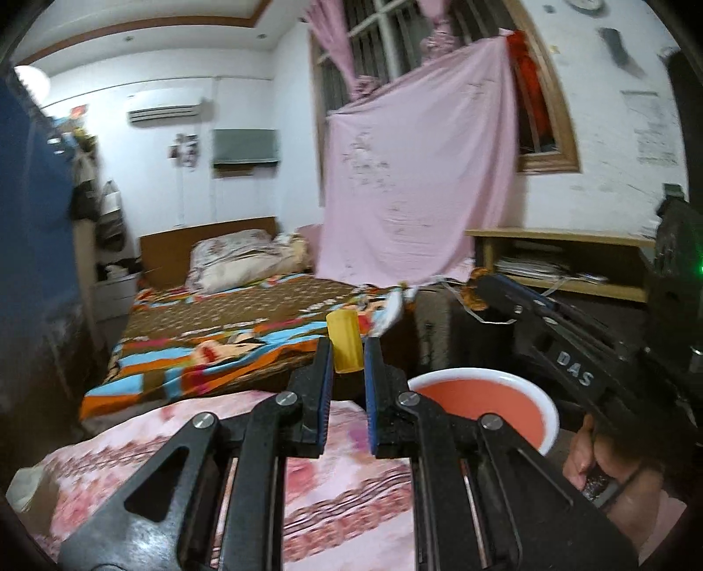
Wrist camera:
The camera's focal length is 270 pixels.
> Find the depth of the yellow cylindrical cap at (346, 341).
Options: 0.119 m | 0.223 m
0.119 m
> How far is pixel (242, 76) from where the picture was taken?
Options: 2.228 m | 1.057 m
2.228 m
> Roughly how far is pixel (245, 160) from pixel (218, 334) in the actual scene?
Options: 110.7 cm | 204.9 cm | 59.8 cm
204.9 cm
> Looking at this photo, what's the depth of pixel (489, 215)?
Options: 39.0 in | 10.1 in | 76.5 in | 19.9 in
39.0 in
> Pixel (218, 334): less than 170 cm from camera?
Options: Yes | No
Yes
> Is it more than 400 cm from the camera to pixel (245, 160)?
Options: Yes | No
No
